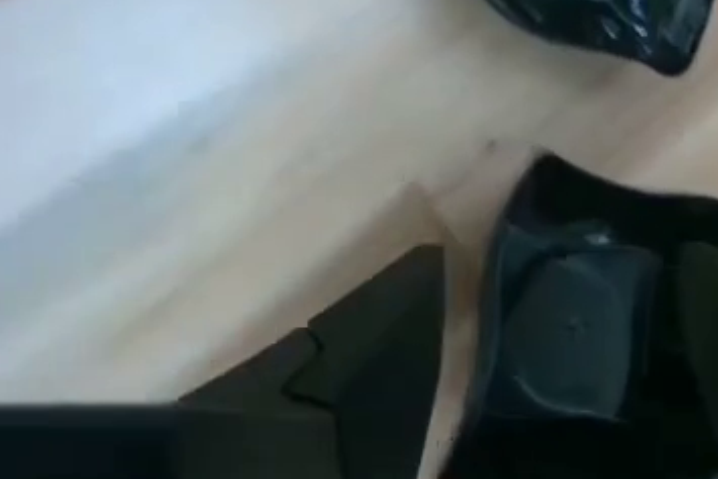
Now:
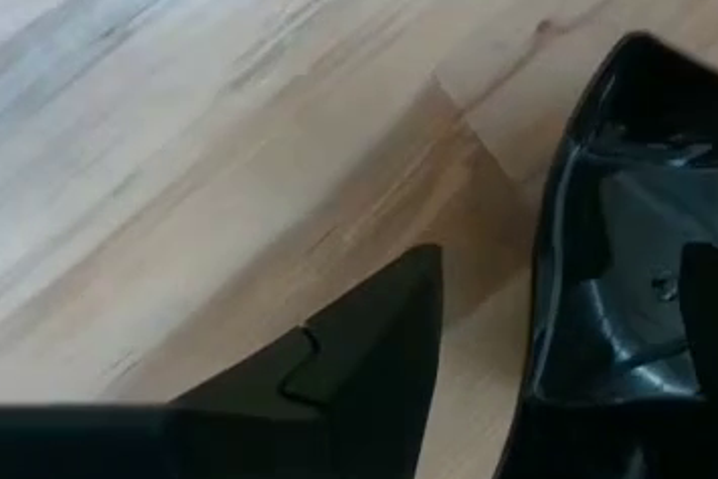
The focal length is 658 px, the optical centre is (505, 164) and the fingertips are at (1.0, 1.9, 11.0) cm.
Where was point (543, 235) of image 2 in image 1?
[487, 288]
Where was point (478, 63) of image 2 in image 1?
[446, 169]
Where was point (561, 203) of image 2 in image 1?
[500, 265]
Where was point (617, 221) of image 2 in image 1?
[539, 280]
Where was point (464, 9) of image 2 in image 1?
[437, 132]
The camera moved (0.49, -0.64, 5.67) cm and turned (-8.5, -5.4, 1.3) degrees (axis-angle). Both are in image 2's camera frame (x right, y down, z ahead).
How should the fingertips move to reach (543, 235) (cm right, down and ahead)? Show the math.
Match in image 1: (487, 288)
Lens distortion: small
Corrected for the turn = (487, 288) rotated by (8.5, 5.4, -1.3) degrees = (551, 189)
Disparity in y = 189 − 235 = -46 px
Pixels from centre = 189 − 164 = 25 px
Depth = (focal length × move down − pixels from centre × move ahead) ÷ disparity = (658 × (-0.64) − 25 × 5.67) ÷ (-46) = (-421.12 − 141.75) ÷ (-46) = -562.87 ÷ (-46) = 12.2 cm
Right of the camera = (x − centre x) × depth ÷ focal length = (543 − 505) × 12.2 ÷ 658 = 0.7 cm
Down from the camera = (y − centre y) × depth ÷ focal length = (235 − 164) × 12.2 ÷ 658 = 1.3 cm
Offset = (right, down, depth) − fingertips = (0.7, 1.3, 12.2) − (1.0, 1.9, 11.0) = (-0.3, -0.6, 1.2) cm
Between the fingers? maybe
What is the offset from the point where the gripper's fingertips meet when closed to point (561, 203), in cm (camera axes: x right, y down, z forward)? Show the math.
Match in image 1: (500, 265)
Lens distortion: small
Corrected for the turn = (500, 265) rotated by (8.5, 5.4, -1.3) degrees = (563, 166)
Disparity in y = 166 − 203 = -37 px
Pixels from centre = 166 − 164 = 2 px
Depth = (focal length × move down − pixels from centre × move ahead) ÷ disparity = (658 × (-0.64) − 2 × 5.67) ÷ (-37) = (-421.12 − 11.34) ÷ (-37) = -432.46 ÷ (-37) = 11.7 cm
Right of the camera = (x − centre x) × depth ÷ focal length = (561 − 505) × 11.7 ÷ 658 = 1.0 cm
Down from the camera = (y − centre y) × depth ÷ focal length = (203 − 164) × 11.7 ÷ 658 = 0.7 cm
Offset = (right, down, depth) − fingertips = (1.0, 0.7, 11.7) − (1.0, 1.9, 11.0) = (0.0, -1.2, 0.7) cm
Between the fingers? maybe
